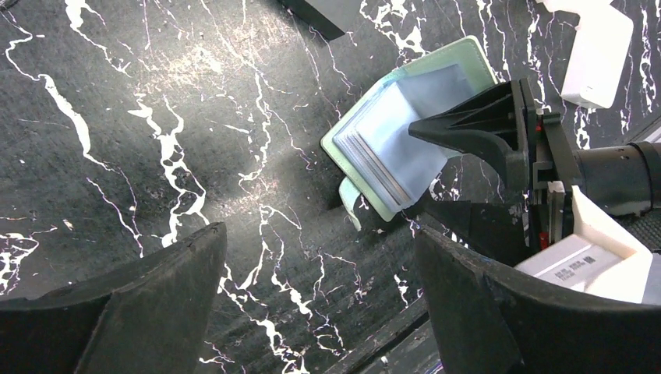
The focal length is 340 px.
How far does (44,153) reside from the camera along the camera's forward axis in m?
0.200

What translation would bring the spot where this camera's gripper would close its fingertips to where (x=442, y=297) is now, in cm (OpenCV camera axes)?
(4.3, 1.9, -3.5)

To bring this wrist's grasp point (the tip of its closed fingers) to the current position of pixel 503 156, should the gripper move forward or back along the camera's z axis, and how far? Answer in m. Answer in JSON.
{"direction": "forward", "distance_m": 0.023}

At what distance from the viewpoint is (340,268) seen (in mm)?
306

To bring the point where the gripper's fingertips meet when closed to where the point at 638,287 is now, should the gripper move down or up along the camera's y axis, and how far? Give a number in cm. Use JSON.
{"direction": "down", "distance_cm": 2.2}

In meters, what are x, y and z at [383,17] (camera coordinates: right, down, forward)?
(0.049, -0.144, 0.280)

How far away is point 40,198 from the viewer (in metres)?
0.203

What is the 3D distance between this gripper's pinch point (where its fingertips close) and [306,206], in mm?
132

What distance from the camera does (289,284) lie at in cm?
28.7

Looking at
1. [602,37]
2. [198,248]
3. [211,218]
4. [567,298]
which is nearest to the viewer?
[567,298]

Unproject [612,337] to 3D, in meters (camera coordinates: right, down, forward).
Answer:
(0.043, 0.022, 0.049)

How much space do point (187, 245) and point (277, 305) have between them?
0.191 metres

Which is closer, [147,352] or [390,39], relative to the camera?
[147,352]

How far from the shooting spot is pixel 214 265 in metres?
0.134

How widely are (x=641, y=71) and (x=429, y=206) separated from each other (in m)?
0.418

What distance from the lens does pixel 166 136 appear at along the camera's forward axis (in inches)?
8.91

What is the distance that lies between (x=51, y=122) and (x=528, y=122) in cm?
28.3

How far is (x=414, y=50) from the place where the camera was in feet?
0.979

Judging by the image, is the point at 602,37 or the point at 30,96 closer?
the point at 30,96

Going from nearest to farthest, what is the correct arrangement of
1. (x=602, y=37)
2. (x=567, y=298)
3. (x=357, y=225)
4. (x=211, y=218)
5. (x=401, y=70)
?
(x=567, y=298) → (x=211, y=218) → (x=401, y=70) → (x=357, y=225) → (x=602, y=37)

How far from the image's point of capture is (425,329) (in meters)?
0.375

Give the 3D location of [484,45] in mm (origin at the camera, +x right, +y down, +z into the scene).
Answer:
(159, -144, 332)

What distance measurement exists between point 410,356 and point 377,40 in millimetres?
326

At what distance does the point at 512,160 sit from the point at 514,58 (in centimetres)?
24.8

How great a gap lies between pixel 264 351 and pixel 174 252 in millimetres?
219

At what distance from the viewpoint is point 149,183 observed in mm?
227
